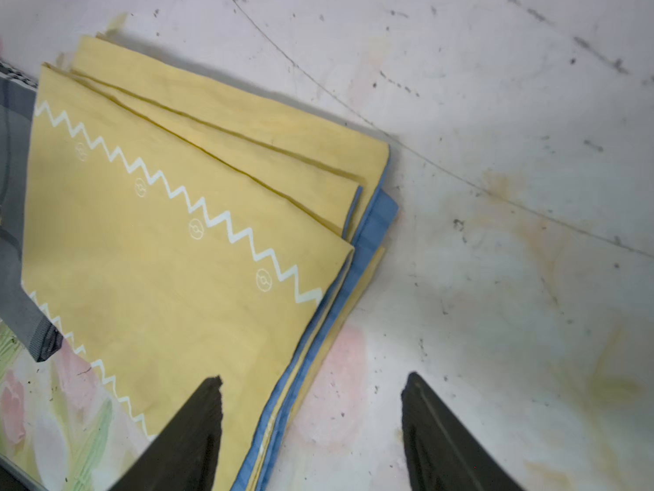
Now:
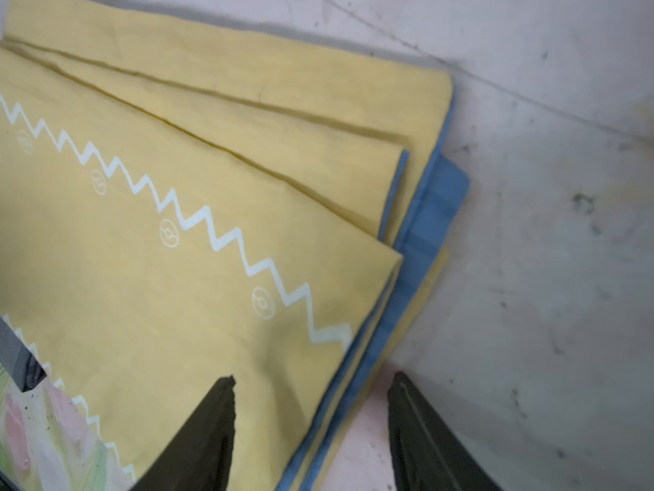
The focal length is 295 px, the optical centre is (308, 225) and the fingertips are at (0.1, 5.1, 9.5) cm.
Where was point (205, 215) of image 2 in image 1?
[226, 217]
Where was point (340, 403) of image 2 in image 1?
[311, 347]
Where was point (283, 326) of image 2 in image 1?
[276, 294]
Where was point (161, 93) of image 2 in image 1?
[201, 131]
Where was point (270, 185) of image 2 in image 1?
[276, 200]
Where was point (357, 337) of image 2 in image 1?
[325, 297]
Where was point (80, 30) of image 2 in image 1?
[141, 78]
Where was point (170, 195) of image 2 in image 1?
[200, 201]
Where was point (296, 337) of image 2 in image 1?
[286, 301]
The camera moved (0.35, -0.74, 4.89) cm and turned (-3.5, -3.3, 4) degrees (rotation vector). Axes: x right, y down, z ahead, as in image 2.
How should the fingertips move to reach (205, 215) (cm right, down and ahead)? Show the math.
Match in image 1: (226, 217)
Lens distortion: small
Corrected for the turn = (226, 217) rotated by (3.5, 3.3, -4) degrees = (243, 204)
Shift in x = 243 - 205 = 38 px
Pixels from centre = 243 - 308 = -65 px
Depth = (focal length · move right - pixels from centre · move ahead) / shift = (295 · 0.35 - (-65) · 4.89) / 38 = (103.25 - (-317.85)) / 38 = 421.1 / 38 = 11.1 cm
Right of the camera = (x - centre x) · depth / focal length = (205 - 308) · 11.1 / 295 = -3.9 cm
Down from the camera = (y - centre y) · depth / focal length = (215 - 225) · 11.1 / 295 = -0.4 cm
Offset = (right, down, depth) - fingertips = (-3.9, -0.4, 11.1) - (0.1, 5.1, 9.5) = (-4.0, -5.5, 1.6) cm
Between the fingers? no
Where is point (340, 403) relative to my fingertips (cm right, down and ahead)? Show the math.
Match in image 1: (311, 347)
Lens distortion: small
Corrected for the turn = (311, 347) rotated by (3.5, 3.3, -4) degrees = (335, 326)
Shift in y = 326 - 403 = -77 px
Pixels from centre = 326 - 225 = 101 px
Depth = (focal length · move down - pixels from centre · move ahead) / shift = (295 · (-0.74) - 101 · 4.89) / (-77) = (-218.3 - 493.89) / (-77) = -712.19 / (-77) = 9.2 cm
Right of the camera ≈ 1.0 cm
Down from the camera ≈ 5.2 cm
Offset = (right, down, depth) - fingertips = (1.0, 5.2, 9.2) - (0.1, 5.1, 9.5) = (0.9, 0.1, -0.3) cm
Between the fingers? yes
